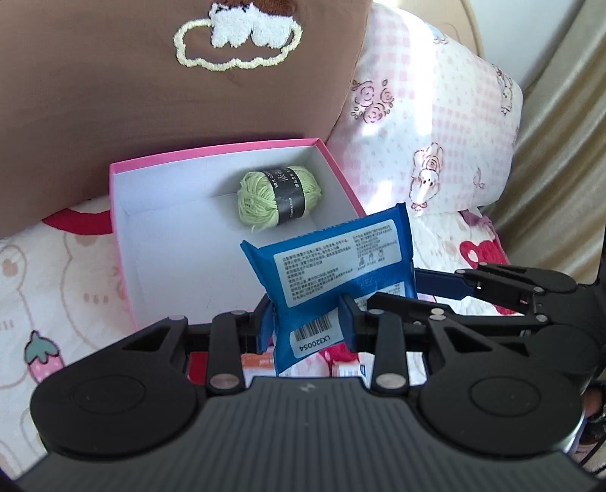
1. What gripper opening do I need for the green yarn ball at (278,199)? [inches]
About 3.1 in
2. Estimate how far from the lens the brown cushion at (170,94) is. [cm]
About 27.5 cm
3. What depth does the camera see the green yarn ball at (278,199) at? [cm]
About 36.8 cm
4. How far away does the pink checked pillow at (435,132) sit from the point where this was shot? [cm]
About 47.7 cm
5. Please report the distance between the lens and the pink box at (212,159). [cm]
About 33.0 cm
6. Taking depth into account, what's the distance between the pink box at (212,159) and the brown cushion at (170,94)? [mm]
About 99 mm
